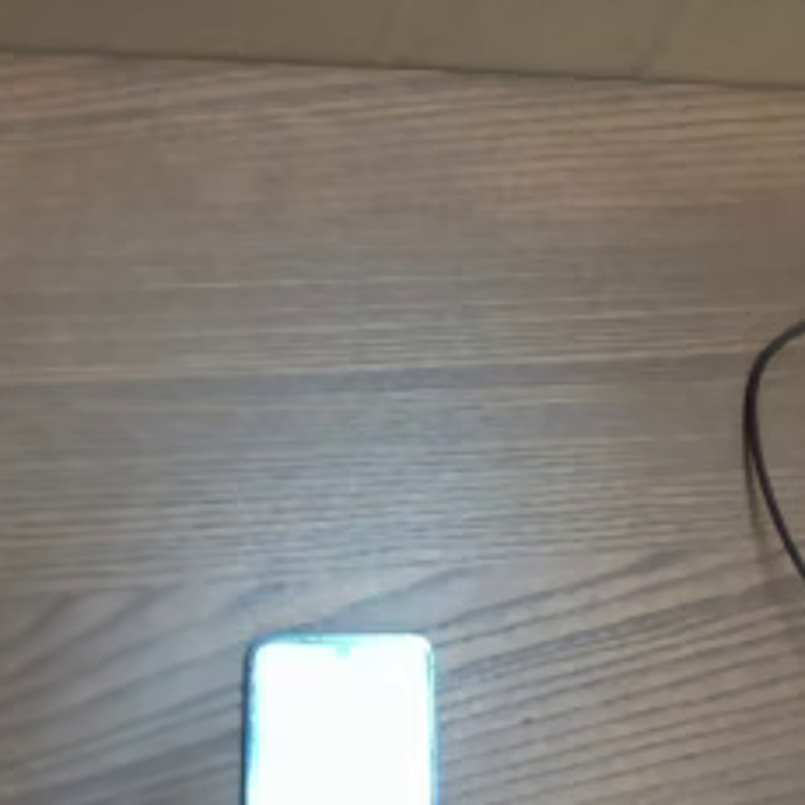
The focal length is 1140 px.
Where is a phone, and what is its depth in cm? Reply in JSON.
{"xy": [341, 715], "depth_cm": 45.9}
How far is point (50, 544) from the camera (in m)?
0.461
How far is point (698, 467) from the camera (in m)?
0.552
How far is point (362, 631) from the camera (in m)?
0.482
